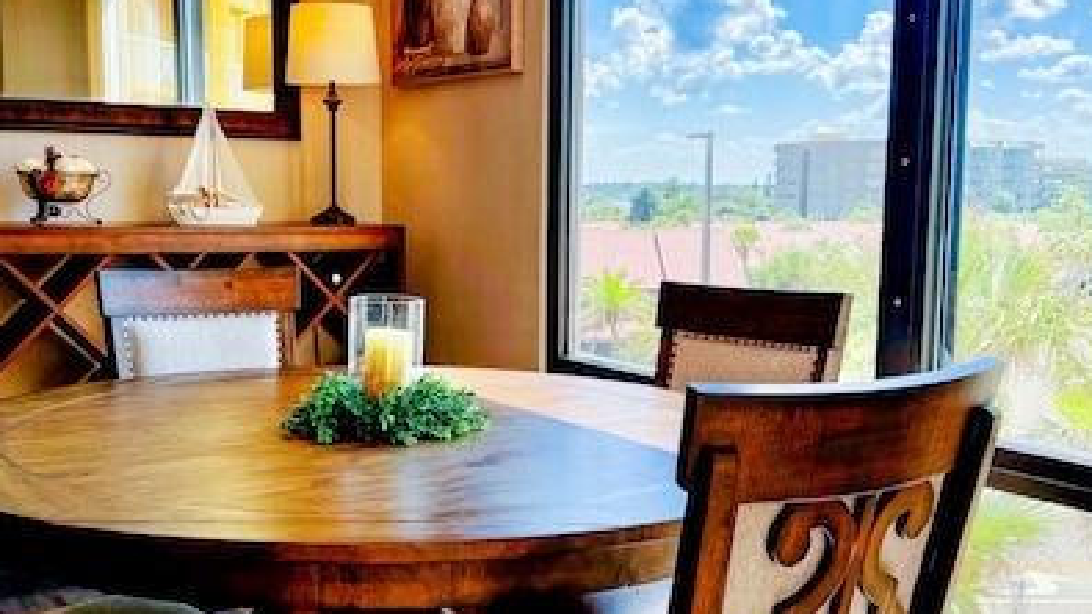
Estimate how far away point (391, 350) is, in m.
1.862
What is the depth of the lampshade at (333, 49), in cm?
360.4
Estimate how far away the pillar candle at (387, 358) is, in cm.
183.0
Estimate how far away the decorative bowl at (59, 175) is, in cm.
340.6
